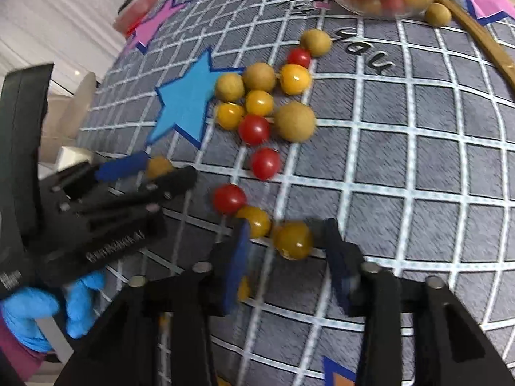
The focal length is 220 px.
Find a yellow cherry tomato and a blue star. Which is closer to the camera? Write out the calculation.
Yellow cherry tomato: pixel (259, 102), depth ≈ 15.6 cm
Blue star: pixel (185, 98), depth ≈ 21.0 cm
Comparison: 15.6 < 21.0
Answer: yellow cherry tomato
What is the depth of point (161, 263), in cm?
15.8
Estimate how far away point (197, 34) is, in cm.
25.3
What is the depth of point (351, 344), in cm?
10.2
